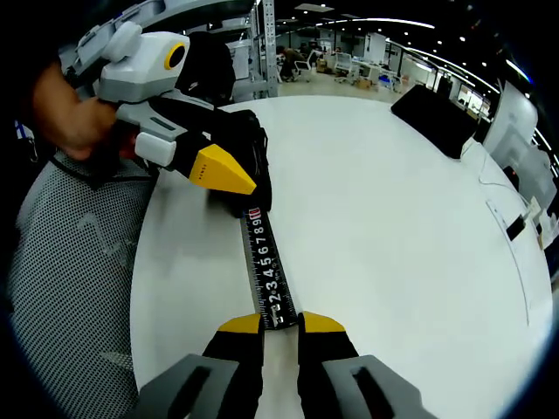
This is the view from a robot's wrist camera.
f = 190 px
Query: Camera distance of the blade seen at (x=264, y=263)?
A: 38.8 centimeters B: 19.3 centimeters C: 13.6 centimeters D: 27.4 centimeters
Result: C: 13.6 centimeters
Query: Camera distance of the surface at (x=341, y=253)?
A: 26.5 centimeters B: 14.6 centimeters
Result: B: 14.6 centimeters
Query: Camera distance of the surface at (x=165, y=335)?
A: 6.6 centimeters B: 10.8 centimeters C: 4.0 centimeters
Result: B: 10.8 centimeters
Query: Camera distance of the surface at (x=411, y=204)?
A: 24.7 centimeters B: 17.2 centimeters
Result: B: 17.2 centimeters
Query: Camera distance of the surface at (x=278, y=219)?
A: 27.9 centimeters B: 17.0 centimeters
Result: B: 17.0 centimeters
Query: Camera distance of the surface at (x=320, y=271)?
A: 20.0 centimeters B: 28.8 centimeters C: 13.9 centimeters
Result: C: 13.9 centimeters
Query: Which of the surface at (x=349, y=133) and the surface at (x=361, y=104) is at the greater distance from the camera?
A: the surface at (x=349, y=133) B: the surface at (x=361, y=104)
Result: B: the surface at (x=361, y=104)
